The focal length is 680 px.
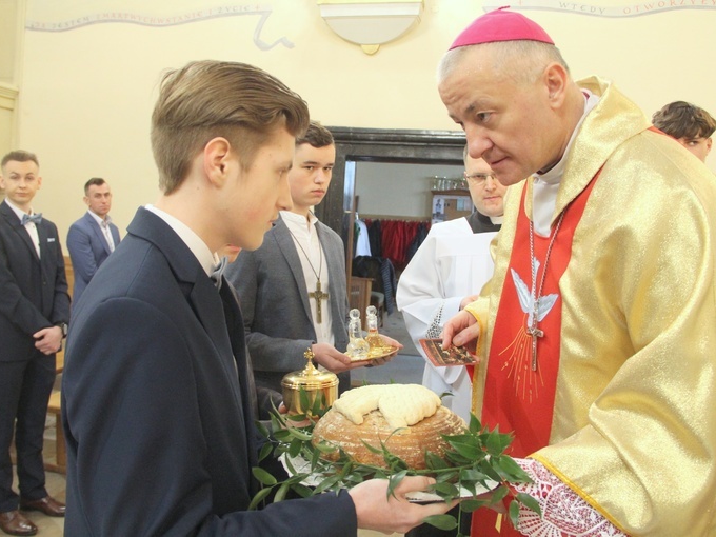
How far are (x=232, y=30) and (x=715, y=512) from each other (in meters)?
6.23

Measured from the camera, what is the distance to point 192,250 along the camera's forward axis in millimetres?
1240

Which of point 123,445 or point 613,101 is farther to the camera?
point 613,101

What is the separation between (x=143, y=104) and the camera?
22.4 feet

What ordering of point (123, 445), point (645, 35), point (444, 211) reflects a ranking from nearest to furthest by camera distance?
point (123, 445) → point (645, 35) → point (444, 211)

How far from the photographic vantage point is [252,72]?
1.30 metres

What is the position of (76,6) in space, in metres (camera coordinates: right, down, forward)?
(-2.84, -2.64, 6.91)

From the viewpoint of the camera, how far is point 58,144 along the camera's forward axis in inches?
277

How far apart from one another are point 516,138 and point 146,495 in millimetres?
1124

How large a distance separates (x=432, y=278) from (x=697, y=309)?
2.20m

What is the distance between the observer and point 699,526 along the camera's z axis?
129 centimetres

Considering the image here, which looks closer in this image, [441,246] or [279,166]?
[279,166]

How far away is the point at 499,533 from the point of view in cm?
189

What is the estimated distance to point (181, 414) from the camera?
1071 millimetres

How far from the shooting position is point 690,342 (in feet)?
4.32

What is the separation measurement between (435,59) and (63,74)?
378cm

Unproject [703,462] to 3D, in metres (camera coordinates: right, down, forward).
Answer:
(0.65, 0.36, 1.28)

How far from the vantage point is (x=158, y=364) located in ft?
3.46

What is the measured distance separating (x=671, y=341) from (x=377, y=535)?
3.41 metres

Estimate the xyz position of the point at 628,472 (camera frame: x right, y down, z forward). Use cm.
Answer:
(52, 40, 133)

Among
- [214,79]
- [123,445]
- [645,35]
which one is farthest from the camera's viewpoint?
[645,35]

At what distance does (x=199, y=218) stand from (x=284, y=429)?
0.50m

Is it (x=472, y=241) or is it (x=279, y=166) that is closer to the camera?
(x=279, y=166)
